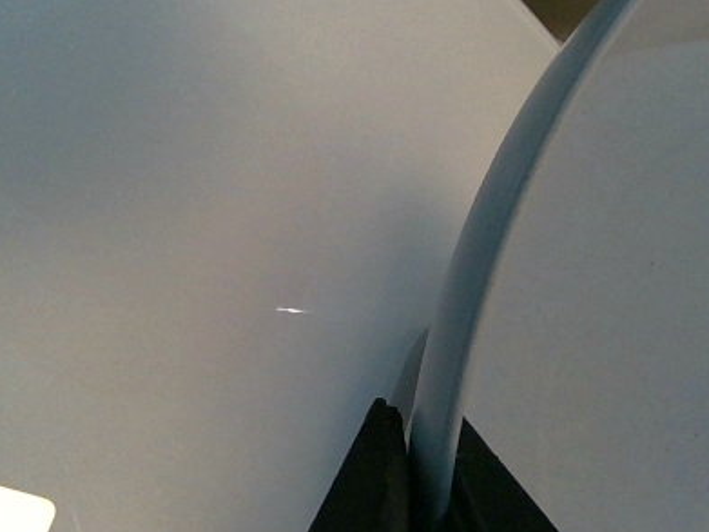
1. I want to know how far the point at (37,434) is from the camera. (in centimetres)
It's roughly 33.9 cm from the lens.
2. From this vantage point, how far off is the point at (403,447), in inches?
I'd estimate 3.4 in.
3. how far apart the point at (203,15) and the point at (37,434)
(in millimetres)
I get 244 mm.
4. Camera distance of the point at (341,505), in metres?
The point at (341,505) sits about 0.078 m away.
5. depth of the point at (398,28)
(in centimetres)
The point at (398,28) sits about 51.3 cm away.
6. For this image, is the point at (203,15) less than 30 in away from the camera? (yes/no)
yes
